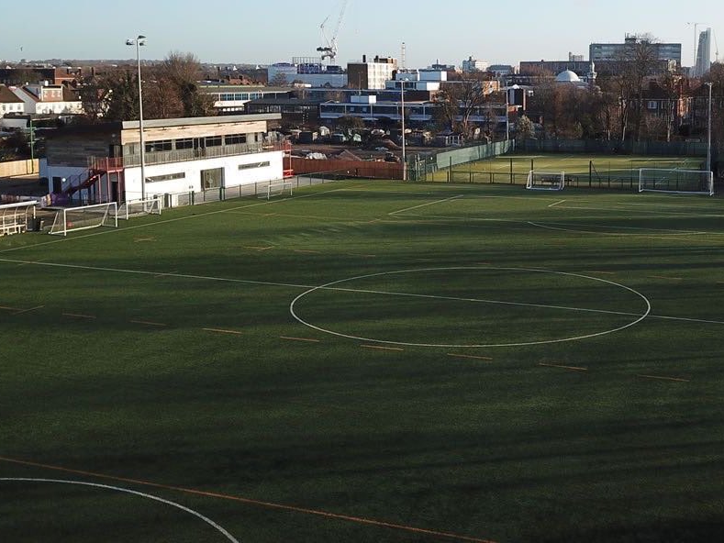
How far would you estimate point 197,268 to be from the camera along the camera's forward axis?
38.0m

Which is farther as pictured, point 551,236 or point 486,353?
point 551,236

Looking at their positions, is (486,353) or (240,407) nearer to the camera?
(240,407)

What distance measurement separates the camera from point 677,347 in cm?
2590

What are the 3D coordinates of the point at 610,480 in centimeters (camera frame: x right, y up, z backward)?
(428, -360, -1707)

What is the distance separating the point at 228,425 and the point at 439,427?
14.2 ft

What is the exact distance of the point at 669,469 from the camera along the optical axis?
17608mm

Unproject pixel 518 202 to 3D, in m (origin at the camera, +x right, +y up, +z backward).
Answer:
(9.56, 4.22, -60.22)

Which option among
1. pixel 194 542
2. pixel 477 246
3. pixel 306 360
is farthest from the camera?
pixel 477 246

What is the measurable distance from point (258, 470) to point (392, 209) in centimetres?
3950

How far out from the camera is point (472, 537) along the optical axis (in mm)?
14927

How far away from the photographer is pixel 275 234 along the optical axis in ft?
154

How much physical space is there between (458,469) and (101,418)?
25.5ft

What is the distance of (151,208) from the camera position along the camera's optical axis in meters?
56.8

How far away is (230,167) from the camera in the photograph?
228ft

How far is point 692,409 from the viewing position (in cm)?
2091

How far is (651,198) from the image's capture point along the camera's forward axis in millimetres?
62616

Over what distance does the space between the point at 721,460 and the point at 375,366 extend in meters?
8.94

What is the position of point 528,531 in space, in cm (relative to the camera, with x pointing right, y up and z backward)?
(254, -399, -1514)

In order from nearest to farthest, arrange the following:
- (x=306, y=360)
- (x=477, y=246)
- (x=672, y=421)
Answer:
1. (x=672, y=421)
2. (x=306, y=360)
3. (x=477, y=246)

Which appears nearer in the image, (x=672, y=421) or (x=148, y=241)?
(x=672, y=421)

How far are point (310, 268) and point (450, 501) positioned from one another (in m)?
22.1

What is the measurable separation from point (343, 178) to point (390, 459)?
60.8 meters
